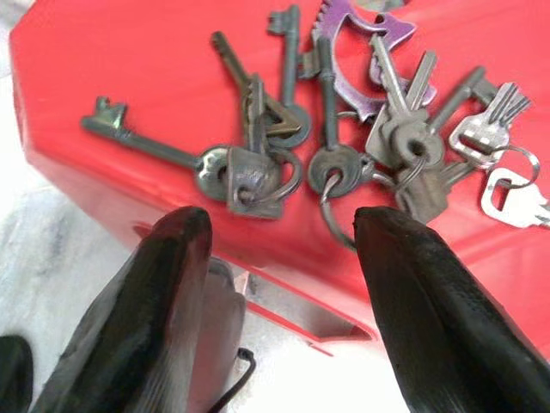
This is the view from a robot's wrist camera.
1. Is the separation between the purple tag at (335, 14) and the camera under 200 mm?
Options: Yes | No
Yes
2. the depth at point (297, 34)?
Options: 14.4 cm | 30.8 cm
14.4 cm
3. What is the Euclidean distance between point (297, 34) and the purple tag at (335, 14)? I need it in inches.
0.8 in.
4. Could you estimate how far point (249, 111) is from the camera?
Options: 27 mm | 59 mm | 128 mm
128 mm
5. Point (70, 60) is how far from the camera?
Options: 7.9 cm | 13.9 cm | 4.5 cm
13.9 cm
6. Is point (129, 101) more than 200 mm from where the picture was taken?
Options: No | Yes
No
